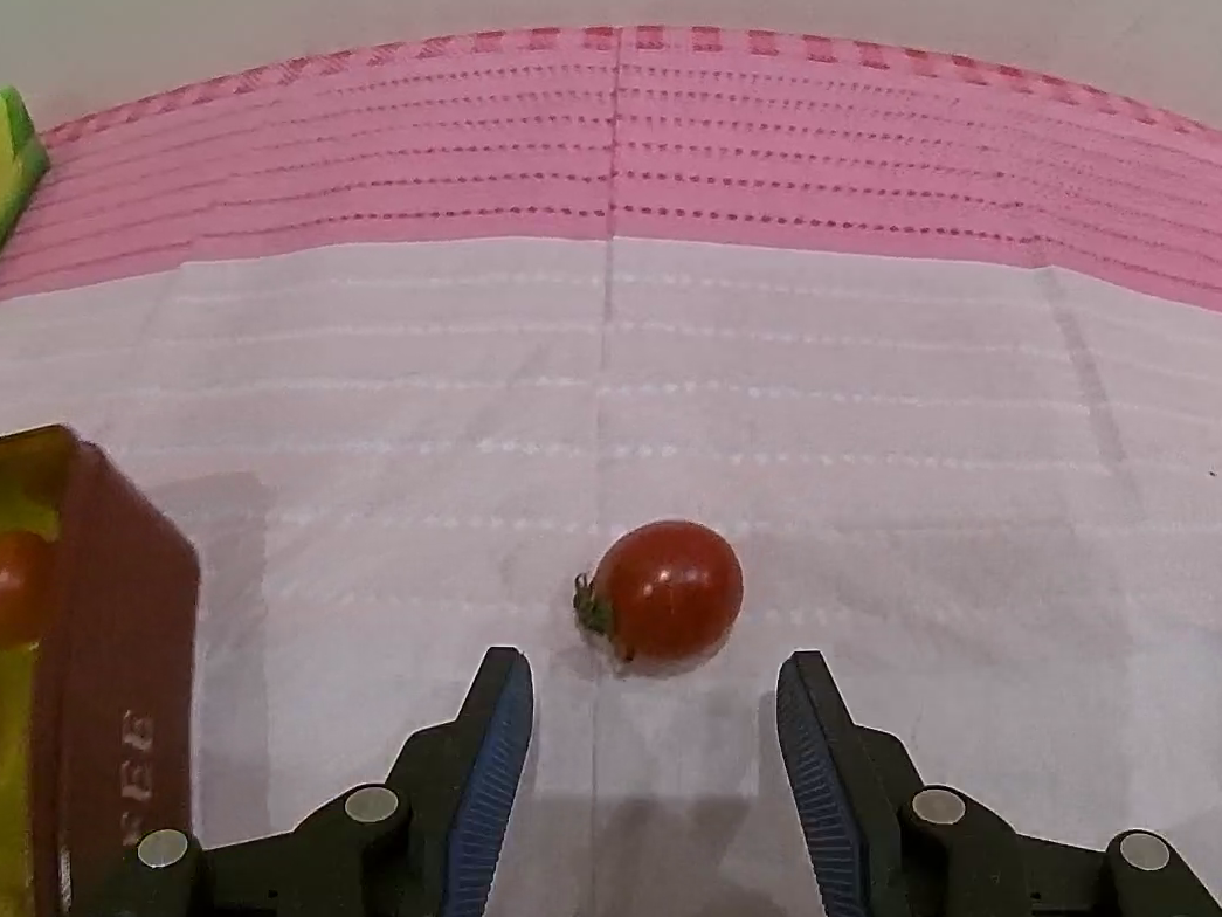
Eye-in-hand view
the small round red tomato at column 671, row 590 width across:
3.1 cm
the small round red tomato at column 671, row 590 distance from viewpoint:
13.0 cm
